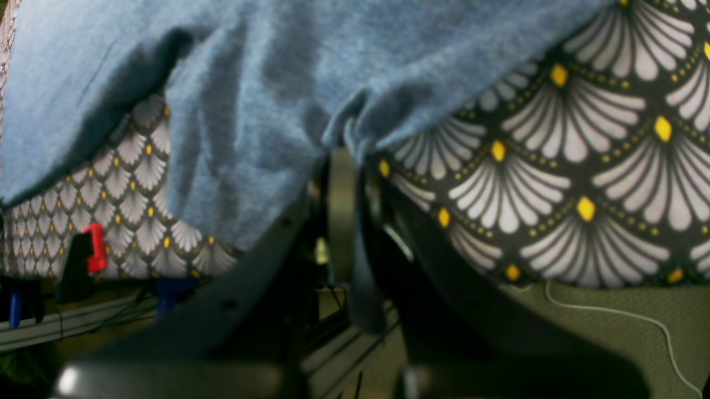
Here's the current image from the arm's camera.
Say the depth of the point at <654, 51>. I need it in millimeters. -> 88 mm
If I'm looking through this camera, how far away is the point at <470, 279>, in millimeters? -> 64 mm
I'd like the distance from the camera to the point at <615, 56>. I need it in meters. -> 0.092 m
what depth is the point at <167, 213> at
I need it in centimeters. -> 18.0 cm
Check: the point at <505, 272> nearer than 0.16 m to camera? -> Yes
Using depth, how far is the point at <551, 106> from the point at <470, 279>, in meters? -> 0.071 m
